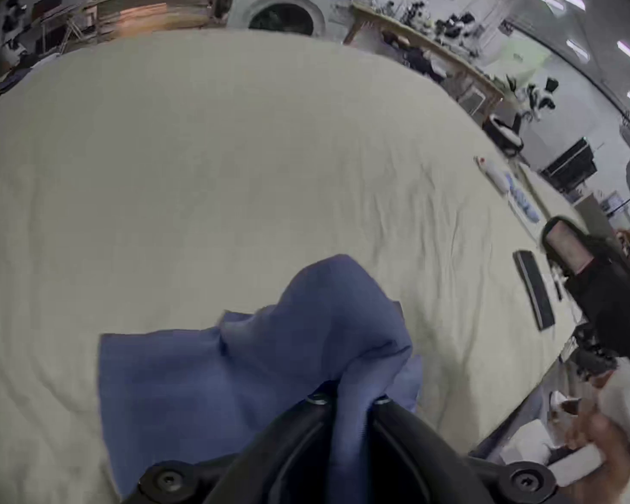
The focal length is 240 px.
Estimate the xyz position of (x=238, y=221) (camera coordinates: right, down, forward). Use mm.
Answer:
(-73, -30, 227)

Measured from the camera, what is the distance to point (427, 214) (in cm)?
32.0

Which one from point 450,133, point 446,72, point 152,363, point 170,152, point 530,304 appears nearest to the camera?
point 152,363

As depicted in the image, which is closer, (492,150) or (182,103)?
(182,103)

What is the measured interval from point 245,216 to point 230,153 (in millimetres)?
95

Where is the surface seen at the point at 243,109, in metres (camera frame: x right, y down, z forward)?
(-0.109, -0.209, 0.315)

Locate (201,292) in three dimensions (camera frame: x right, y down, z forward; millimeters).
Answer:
(-93, 31, 186)

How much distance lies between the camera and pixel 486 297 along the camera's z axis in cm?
28.0

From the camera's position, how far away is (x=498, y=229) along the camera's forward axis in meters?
0.378

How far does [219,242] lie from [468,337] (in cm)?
29.2

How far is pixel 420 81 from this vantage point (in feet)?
2.502

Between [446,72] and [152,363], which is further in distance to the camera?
[446,72]

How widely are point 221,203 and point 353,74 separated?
544 millimetres

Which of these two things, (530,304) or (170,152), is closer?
(170,152)

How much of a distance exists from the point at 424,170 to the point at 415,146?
71 mm

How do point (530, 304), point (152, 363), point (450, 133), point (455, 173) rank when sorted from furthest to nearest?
point (450, 133) → point (455, 173) → point (530, 304) → point (152, 363)

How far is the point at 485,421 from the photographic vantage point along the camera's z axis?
0.627 feet

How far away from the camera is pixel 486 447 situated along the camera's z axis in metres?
0.174

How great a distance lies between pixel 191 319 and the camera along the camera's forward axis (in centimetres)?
17.3

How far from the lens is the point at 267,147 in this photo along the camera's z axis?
0.288 meters

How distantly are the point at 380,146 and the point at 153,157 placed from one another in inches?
12.86

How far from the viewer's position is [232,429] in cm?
11.8

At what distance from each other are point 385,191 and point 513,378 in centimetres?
32.3
